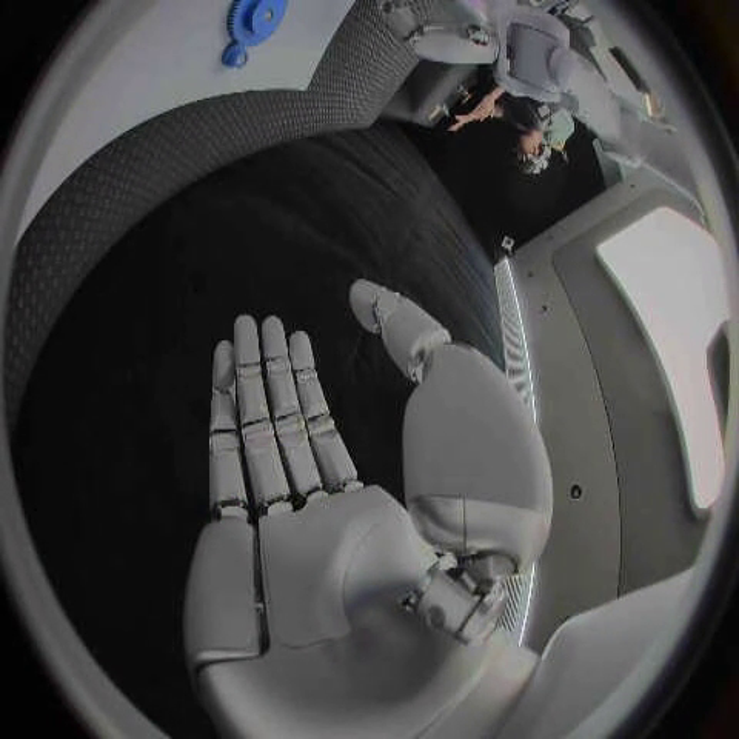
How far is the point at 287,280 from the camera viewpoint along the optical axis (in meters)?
0.644

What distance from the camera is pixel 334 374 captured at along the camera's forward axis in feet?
2.295

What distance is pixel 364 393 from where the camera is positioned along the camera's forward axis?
2.403 ft
